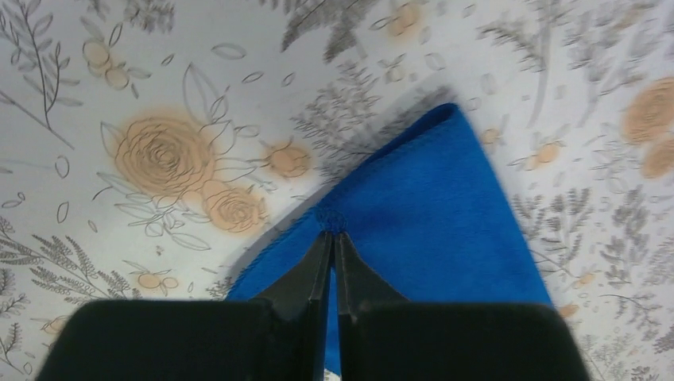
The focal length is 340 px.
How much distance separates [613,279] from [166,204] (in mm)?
332

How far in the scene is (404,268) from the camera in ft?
0.733

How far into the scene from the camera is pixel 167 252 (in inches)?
7.13

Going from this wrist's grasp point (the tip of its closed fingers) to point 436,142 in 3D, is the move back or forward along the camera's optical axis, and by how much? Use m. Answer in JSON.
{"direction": "forward", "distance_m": 0.026}

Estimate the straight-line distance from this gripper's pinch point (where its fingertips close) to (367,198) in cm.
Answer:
4.6

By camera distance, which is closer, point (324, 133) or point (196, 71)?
point (196, 71)

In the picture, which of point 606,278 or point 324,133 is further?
point 606,278

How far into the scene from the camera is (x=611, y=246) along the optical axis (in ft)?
0.827

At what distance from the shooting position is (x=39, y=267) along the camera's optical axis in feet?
0.563

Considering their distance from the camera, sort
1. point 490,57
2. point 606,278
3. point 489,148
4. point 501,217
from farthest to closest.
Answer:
point 606,278, point 501,217, point 489,148, point 490,57

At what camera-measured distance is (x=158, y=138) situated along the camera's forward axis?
150 mm

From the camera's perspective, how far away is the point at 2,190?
149 millimetres

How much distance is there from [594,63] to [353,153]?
0.428ft

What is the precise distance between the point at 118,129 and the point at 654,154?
299 millimetres

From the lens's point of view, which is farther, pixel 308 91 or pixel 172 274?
pixel 172 274

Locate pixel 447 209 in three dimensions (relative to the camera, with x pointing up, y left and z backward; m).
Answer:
(-0.009, -0.064, -0.201)

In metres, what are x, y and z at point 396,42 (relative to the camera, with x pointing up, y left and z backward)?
(0.066, -0.025, -0.148)

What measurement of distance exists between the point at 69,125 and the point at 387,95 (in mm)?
137

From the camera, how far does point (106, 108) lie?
5.51 inches

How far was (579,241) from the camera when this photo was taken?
0.794 ft

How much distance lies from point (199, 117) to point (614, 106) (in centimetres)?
21.8

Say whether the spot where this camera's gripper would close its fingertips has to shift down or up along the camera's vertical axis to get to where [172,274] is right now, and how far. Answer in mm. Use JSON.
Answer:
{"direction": "down", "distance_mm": 25}

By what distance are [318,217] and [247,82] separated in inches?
3.08

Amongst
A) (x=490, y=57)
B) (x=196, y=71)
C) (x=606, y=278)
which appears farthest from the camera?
(x=606, y=278)

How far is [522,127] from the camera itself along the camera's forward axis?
0.601 feet

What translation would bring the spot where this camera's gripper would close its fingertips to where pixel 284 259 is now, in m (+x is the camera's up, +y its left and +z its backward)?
(-0.018, 0.028, -0.048)

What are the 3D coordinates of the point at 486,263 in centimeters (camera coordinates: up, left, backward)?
(-4.8, -10.0, -23.1)
